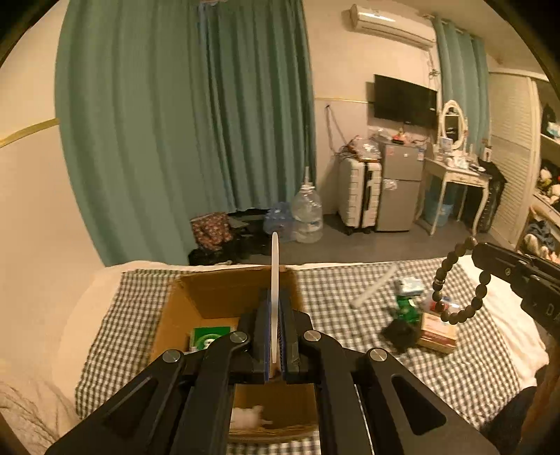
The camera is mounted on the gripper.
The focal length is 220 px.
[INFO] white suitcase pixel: (358, 196)
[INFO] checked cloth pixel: (350, 291)
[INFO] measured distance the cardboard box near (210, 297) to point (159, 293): 8.2 inches
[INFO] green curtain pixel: (182, 123)
